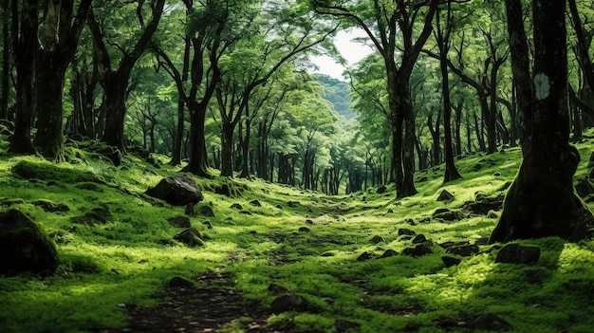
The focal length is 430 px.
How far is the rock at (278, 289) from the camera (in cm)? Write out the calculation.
Edges: (268, 285), (289, 292)
Actual size: about 36.1 cm
Size in the image = sqrt((289 - 268)^2 + (292 - 285)^2) = 22 px
Distance = focal length * actual size / size in the image = 430 * 36.1 / 22 = 705.6 cm
